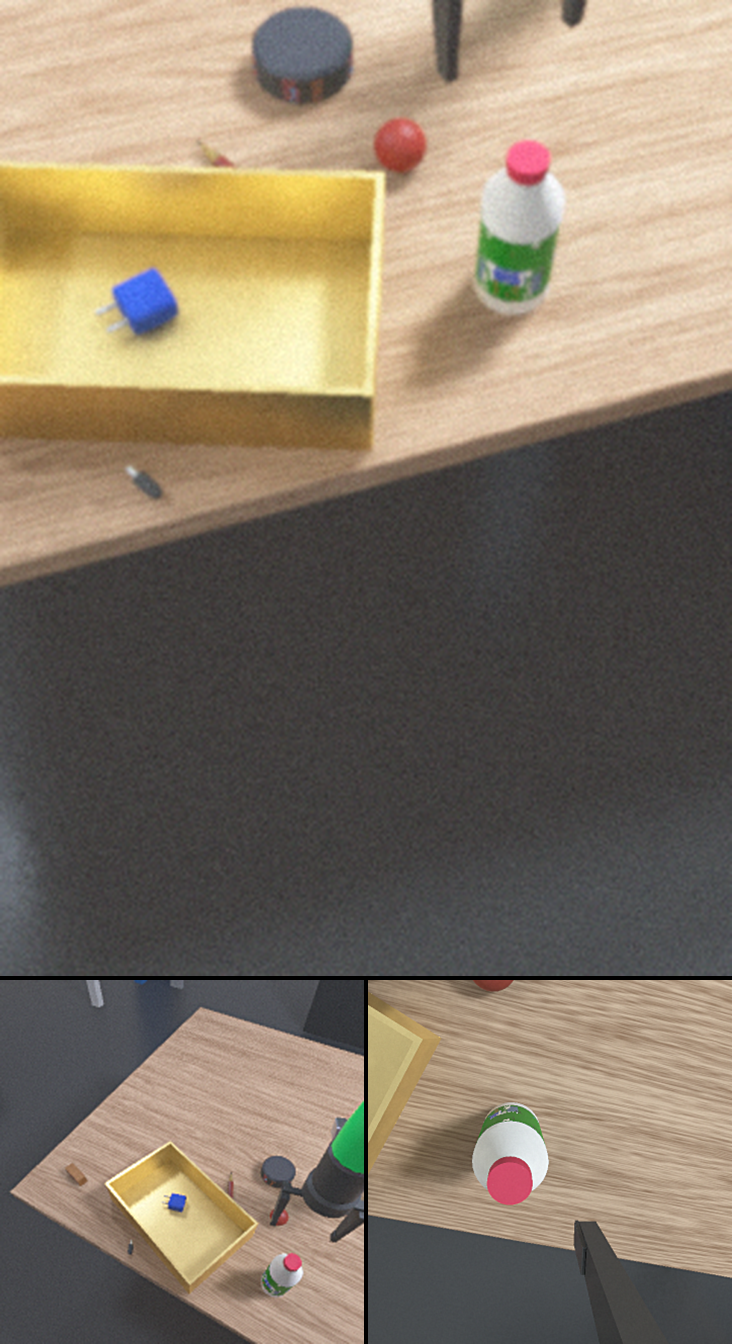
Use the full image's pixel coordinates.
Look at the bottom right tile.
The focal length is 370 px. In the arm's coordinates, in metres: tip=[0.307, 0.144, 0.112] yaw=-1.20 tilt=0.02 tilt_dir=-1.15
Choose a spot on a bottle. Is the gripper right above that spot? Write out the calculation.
Bottle: at (509, 1153)
Going straight down, the gripper lands at: (490, 1148)
Offset right in the picture ~ 0.014 m
Offset up in the picture ~ 0.000 m
Picture right, in the arm's axes = (cos(yaw), sin(yaw)) = (cos(-1.20), sin(-1.20)) = (0.362, -0.932)
Picture up, in the arm's axes = (-sin(yaw), cos(yaw)) = (0.932, 0.362)
Move = offset right * picture right + offset up * picture up = 0.014 * (0.362, -0.932) + 0.000 * (0.932, 0.362) = (0.005, -0.013) m
Goal = tip + move = (0.307, 0.144) + (0.005, -0.013) = (0.312, 0.131) m
Distance to move = sqrt(0.005**2 + (-0.013)**2) = 0.014 m
Lined up (within 0.02 m)? 0.014 < 0.02, so yes
